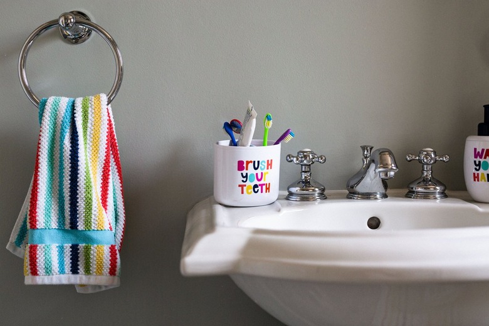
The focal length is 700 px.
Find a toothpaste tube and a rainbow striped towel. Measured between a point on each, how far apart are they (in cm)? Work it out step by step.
Toothpaste tube: at (247, 126), depth ≈ 111.3 cm
Rainbow striped towel: at (73, 199), depth ≈ 109.2 cm
Offset in the image plane ≈ 29.7 cm
Depth offset = 111.3 - 109.2 = 2.1 cm
Straight-line distance = √(offset in the image plane² + depth offset²) = √(29.7² + 2.1²) = 29.8 cm
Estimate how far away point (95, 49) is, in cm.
120.8
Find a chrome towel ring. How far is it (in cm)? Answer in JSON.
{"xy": [73, 34], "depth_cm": 119.2}
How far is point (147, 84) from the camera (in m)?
1.220
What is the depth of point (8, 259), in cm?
122.4
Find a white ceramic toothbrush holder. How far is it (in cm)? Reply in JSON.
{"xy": [246, 173], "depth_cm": 110.1}
